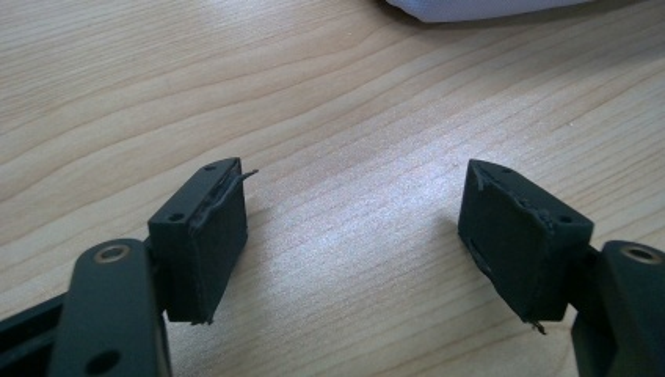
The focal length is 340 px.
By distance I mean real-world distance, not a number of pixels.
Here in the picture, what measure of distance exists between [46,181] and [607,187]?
7.37 inches

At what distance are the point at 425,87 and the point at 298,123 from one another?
2.03 inches

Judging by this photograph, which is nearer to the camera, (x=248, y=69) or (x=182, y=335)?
(x=182, y=335)

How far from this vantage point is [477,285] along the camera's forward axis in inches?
3.90

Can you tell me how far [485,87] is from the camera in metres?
0.13

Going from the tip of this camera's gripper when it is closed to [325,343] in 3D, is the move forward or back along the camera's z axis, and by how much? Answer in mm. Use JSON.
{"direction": "back", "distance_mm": 20}

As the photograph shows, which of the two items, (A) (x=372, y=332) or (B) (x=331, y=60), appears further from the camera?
(B) (x=331, y=60)

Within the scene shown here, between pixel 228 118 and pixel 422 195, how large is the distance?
0.07 m

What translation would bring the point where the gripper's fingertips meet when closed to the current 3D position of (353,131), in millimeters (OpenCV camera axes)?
(-2, -23, 11)

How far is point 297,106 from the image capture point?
0.13 metres

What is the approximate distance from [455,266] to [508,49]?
9.8cm

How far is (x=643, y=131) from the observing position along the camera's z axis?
12.4 centimetres

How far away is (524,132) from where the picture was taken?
0.12 meters

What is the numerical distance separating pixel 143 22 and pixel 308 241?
0.12 meters

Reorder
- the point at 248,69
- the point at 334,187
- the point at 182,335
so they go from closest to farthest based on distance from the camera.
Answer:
the point at 182,335, the point at 334,187, the point at 248,69

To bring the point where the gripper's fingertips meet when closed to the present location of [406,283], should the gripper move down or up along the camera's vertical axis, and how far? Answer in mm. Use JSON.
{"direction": "down", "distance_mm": 26}

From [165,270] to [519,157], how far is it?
11.4cm

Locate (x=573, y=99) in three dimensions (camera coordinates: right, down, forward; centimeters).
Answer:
(9.3, -3.4, 13.0)

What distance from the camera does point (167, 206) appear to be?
67 millimetres

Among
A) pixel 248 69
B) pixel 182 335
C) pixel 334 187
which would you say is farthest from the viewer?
pixel 248 69

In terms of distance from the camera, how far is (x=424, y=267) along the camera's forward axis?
0.331ft

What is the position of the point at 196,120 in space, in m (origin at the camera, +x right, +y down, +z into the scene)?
(-0.049, -0.025, 0.123)

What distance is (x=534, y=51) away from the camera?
14.2 centimetres

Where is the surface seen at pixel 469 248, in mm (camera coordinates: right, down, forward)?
(40, 18, 100)

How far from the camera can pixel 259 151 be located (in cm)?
11.8

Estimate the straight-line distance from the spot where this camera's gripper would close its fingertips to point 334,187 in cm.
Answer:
0.9

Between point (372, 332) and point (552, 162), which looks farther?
point (552, 162)
